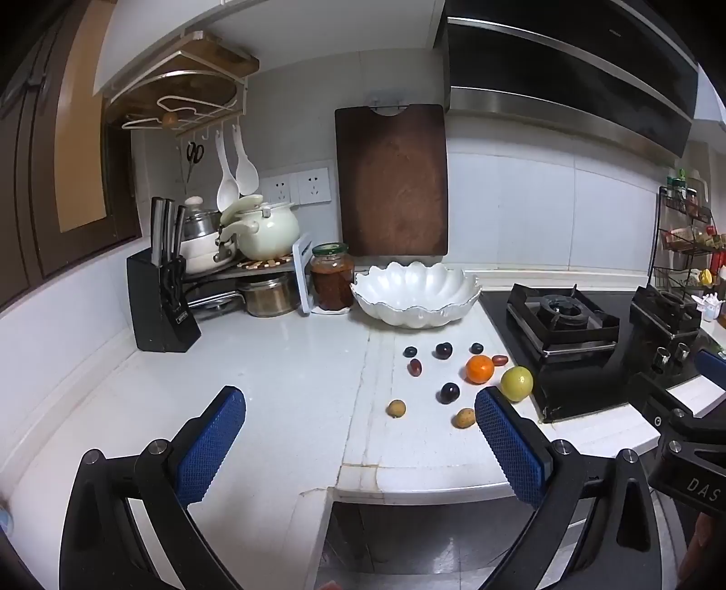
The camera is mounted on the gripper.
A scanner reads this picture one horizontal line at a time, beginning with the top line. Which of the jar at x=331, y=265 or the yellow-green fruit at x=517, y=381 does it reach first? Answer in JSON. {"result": "the jar"}
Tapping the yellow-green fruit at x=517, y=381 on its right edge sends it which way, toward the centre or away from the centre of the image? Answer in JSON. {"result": "toward the centre"}
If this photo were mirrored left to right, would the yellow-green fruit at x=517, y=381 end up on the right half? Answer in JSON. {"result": "no"}
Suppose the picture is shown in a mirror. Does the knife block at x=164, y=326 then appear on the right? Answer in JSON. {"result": "yes"}
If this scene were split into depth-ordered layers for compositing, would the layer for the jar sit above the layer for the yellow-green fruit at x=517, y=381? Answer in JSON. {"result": "no"}
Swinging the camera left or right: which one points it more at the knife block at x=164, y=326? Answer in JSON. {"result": "left"}
